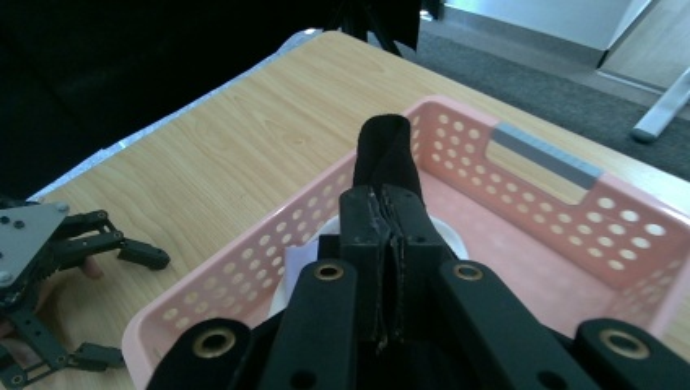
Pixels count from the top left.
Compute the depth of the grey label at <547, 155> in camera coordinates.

About 255 millimetres.

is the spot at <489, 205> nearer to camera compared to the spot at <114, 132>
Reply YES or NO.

YES

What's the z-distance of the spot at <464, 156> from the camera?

Looks like 313 millimetres.

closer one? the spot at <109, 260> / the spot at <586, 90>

The spot at <109, 260> sits closer.

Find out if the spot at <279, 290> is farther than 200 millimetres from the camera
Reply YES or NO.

YES

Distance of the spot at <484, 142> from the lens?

About 290 millimetres from the camera.

